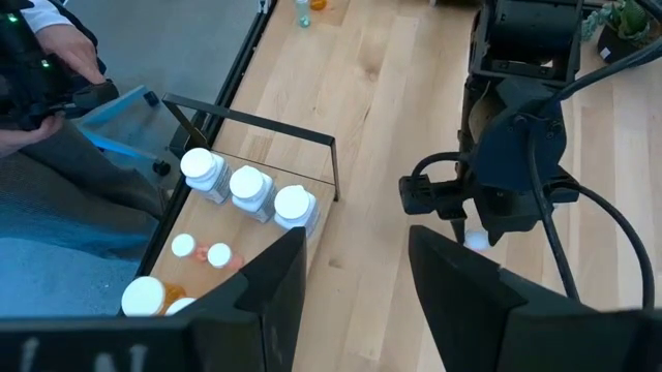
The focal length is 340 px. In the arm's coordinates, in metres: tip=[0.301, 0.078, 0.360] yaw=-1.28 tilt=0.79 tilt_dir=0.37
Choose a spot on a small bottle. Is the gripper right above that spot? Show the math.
Small bottle: pixel (251, 184)
Spot straight below the gripper: (359, 314)
Offset right in the image ≈ -0.120 m
Offset up in the image ≈ 0.131 m
Image right, in the arm's axes = (cos(yaw), sin(yaw)) = (cos(-1.28), sin(-1.28)) = (0.287, -0.958)
Image up, in the arm's axes = (-sin(yaw), cos(yaw)) = (0.958, 0.287)
Move = offset right * image right + offset up * image up = -0.120 * (0.287, -0.958) + 0.131 * (0.958, 0.287) = (0.091, 0.153) m
Target = tip + move = (0.301, 0.078) + (0.091, 0.153) = (0.392, 0.231) m
Distance to move = sqrt(0.091^2 + 0.153^2) = 0.178 m
Lined up (within 0.02 m)? 0.178 >= 0.02, so no
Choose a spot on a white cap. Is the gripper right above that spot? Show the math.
White cap: pixel (143, 296)
Spot straight below the gripper: (359, 314)
Offset right in the image ≈ -0.236 m
Offset up in the image ≈ 0.010 m
Image right, in the arm's axes = (cos(yaw), sin(yaw)) = (cos(-1.28), sin(-1.28)) = (0.287, -0.958)
Image up, in the arm's axes = (-sin(yaw), cos(yaw)) = (0.958, 0.287)
Move = offset right * image right + offset up * image up = -0.236 * (0.287, -0.958) + 0.010 * (0.958, 0.287) = (-0.058, 0.229) m
Target = tip + move = (0.301, 0.078) + (-0.058, 0.229) = (0.243, 0.307) m
Distance to move = sqrt((-0.058)^2 + 0.229^2) = 0.236 m
Lined up (within 0.02 m)? 0.236 >= 0.02, so no
